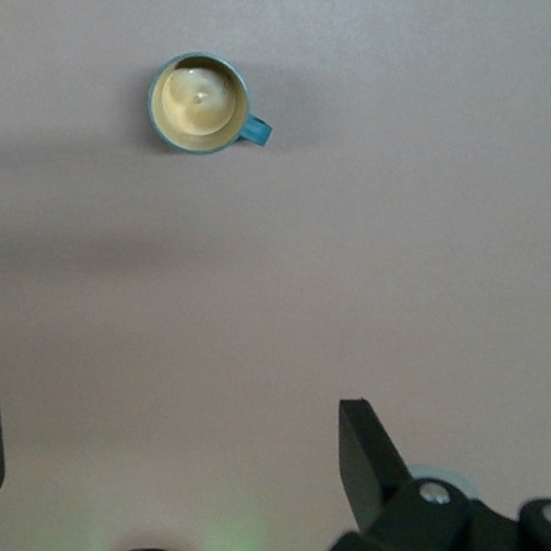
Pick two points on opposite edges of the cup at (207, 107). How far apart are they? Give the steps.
Physical size ≈ 9.1 cm
Endpoints: (200, 53), (214, 151)
Size in pixels = √((214 − 200)² + (151 − 53)²) = 99 px
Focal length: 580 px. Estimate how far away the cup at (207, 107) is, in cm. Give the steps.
Distance = focal length × physical size / size in pixels = 580 × 9.1 / 99 = 53.3 cm
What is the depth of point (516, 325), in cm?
62.1
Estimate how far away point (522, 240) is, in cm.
59.8
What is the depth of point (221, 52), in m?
0.55
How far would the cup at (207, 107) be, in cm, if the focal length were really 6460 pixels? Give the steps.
Distance = focal length × physical size / size in pixels = 6460 × 9.1 / 99 = 593.8 cm
